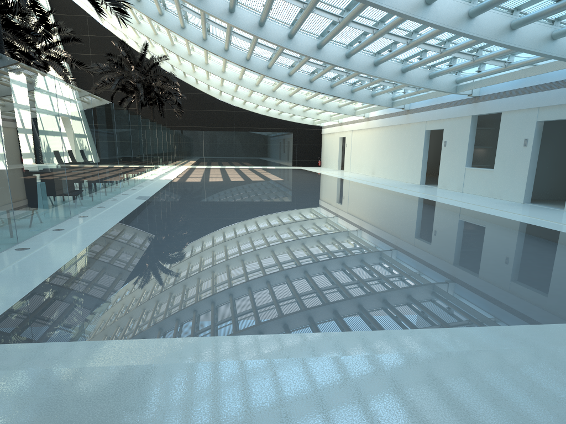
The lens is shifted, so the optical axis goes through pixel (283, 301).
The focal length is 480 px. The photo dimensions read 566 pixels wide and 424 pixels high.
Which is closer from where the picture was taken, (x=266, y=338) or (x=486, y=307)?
(x=266, y=338)

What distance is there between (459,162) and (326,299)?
1500 centimetres

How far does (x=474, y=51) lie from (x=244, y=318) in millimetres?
12812

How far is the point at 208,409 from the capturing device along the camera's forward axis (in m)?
2.75

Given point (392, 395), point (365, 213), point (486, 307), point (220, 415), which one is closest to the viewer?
point (220, 415)

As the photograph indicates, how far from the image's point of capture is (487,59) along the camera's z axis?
41.0 feet

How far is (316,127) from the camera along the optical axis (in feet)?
130

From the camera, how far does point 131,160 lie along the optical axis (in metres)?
17.4

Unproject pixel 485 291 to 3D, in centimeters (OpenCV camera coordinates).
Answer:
(222, -11, 531)

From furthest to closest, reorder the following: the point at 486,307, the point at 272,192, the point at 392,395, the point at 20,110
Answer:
the point at 272,192 > the point at 20,110 > the point at 486,307 > the point at 392,395

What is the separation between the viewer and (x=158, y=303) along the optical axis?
4.72 meters

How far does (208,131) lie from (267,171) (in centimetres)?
833

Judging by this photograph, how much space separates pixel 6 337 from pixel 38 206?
198 inches

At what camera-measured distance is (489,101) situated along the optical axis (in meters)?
15.6

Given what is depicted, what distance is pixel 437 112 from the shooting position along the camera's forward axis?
19.2 metres

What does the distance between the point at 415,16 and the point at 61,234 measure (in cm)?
798

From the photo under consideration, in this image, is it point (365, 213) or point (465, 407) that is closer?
point (465, 407)

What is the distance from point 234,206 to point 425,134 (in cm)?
1173

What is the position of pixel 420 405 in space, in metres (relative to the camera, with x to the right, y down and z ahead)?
(0.81, 0.61, 2.83)

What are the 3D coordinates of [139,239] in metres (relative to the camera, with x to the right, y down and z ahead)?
(-2.39, -1.03, 7.99)

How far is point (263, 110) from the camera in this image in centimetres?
3820

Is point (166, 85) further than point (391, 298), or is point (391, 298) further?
point (166, 85)

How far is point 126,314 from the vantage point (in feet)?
14.5
